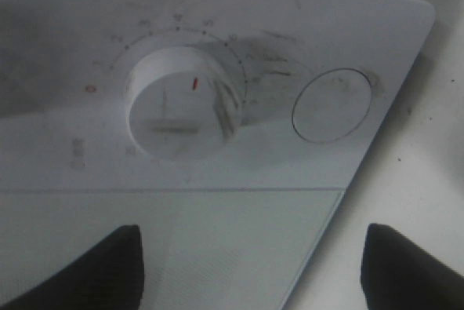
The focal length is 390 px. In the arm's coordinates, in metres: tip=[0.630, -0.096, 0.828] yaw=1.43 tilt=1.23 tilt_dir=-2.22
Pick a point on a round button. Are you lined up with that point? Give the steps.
Round button: pixel (333, 103)
Where the gripper would land if lowered vertically: (461, 242)
Gap right in the picture ≈ -0.016 m
Gap up in the picture ≈ 0.054 m
Picture right, in the arm's axes = (cos(yaw), sin(yaw)) = (cos(1.43), sin(1.43)) = (0.140, 0.990)
Picture up, in the arm's axes = (-sin(yaw), cos(yaw)) = (-0.990, 0.140)
Move = gap right × picture right + gap up × picture up = -0.016 × (0.140, 0.990) + 0.054 × (-0.990, 0.140) = (-0.056, -0.008) m
New position = tip + move = (0.630, -0.096) + (-0.056, -0.008) = (0.574, -0.104) m
Length of the move = √((-0.056)² + (-0.008)²) = 0.057 m
Lined up (within 0.02 m)? 0.057 ≥ 0.02, so no
